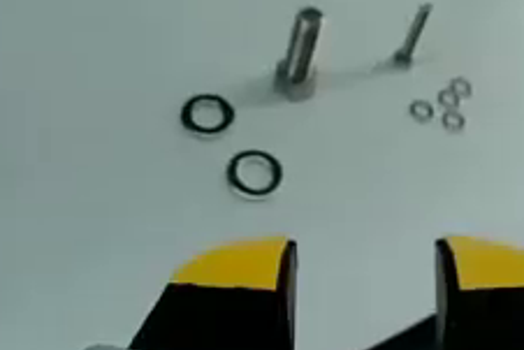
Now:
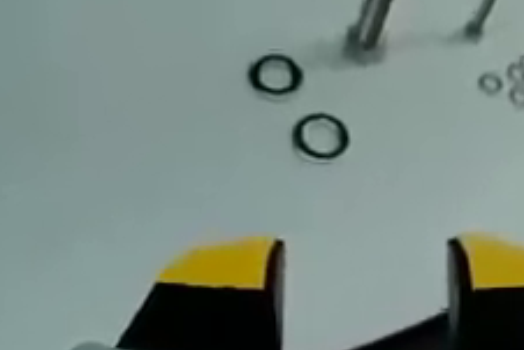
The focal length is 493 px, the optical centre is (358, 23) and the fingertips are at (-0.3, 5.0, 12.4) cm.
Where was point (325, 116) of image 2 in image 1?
[258, 153]
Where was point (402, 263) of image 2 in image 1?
[352, 289]
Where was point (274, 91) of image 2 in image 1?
[206, 130]
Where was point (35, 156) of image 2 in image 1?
out of view
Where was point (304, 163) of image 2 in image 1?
[239, 200]
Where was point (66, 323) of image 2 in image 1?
out of view
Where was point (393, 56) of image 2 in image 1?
[322, 90]
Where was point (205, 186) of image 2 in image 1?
[144, 228]
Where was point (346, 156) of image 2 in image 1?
[280, 191]
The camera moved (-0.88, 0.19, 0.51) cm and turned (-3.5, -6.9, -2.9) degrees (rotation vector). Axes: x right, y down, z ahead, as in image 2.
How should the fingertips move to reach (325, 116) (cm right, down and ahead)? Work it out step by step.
Same point in image 1: (258, 153)
Lens distortion: too large to triangulate
Depth by eye ≈ 30.7 cm
Right of the camera = (x - centre x) · depth / focal length = (325 - 358) · 30.7 / 493 = -2.1 cm
Down from the camera = (y - centre y) · depth / focal length = (116 - 23) · 30.7 / 493 = 5.8 cm
Offset = (right, down, depth) - fingertips = (-2.1, 5.8, 30.7) - (-0.3, 5.0, 12.4) = (-1.8, 0.8, 18.3) cm
Is that point where the fingertips would close? no
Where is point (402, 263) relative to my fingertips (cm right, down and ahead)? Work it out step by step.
Same point in image 1: (352, 289)
Lens distortion: too large to triangulate
Depth by eye ≈ 25.1 cm
Right of the camera ≈ 2.4 cm
Down from the camera ≈ 13.4 cm
Offset = (right, down, depth) - fingertips = (2.4, 13.4, 25.1) - (-0.3, 5.0, 12.4) = (2.7, 8.4, 12.7) cm
Is that point where the fingertips would close? no
